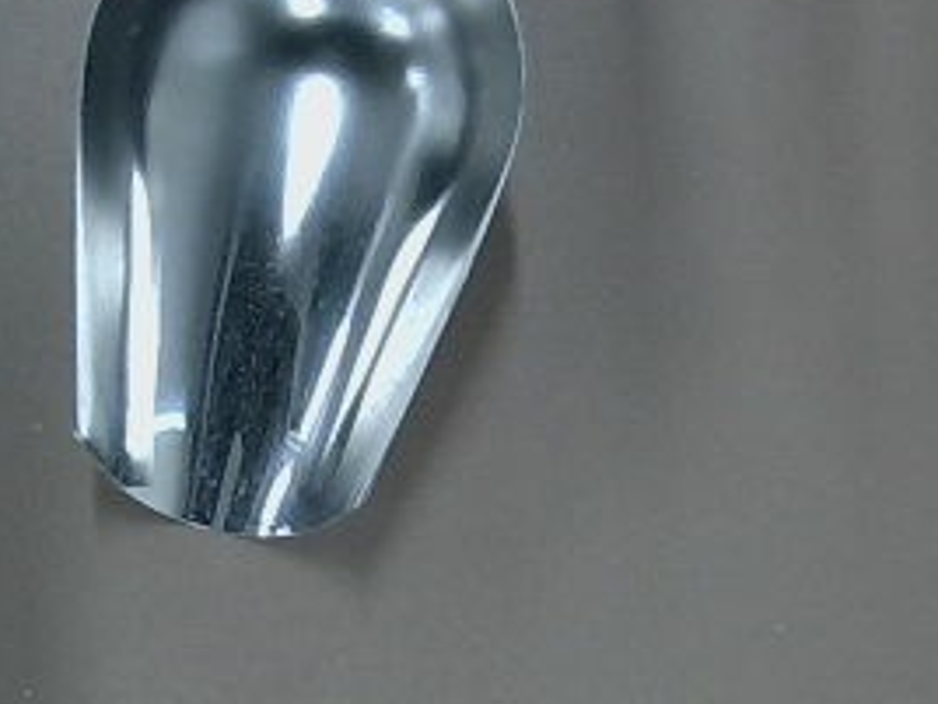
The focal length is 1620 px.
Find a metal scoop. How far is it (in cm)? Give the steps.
Pixel: (299, 187)
Edge pixels: (77, 133), (517, 154)
Span in the image = √((517 − 77)² + (154 − 133)²) = 441 px
Real span ≈ 9.4 cm
Distance from the camera = focal length × real span ÷ span in the image = 1620 × 9.4 ÷ 441 = 34.5 cm
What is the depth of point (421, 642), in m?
0.377
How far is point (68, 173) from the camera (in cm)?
38.3
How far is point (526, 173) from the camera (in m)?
0.380
